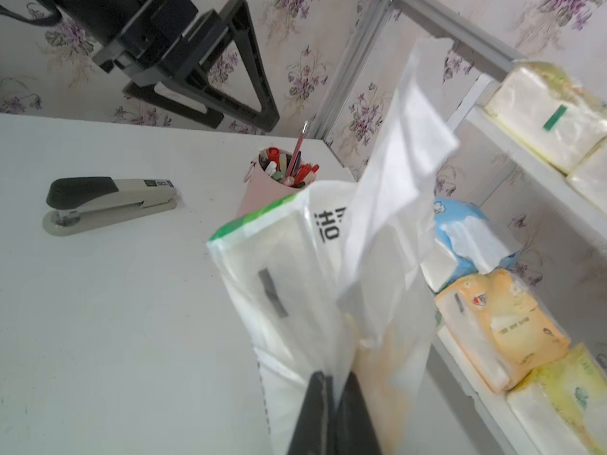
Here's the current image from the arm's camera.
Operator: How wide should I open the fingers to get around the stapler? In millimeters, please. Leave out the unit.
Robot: 60
